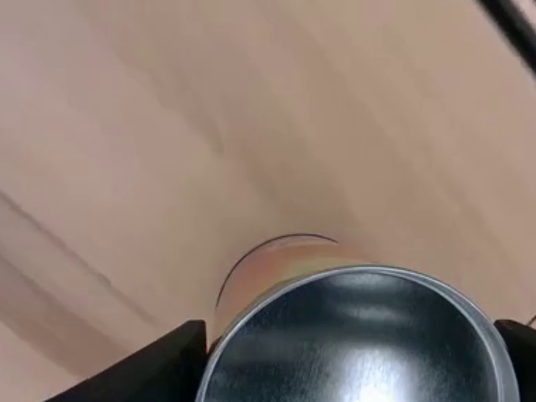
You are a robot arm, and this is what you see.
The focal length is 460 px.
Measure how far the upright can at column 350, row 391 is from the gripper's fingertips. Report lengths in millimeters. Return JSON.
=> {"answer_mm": 20}
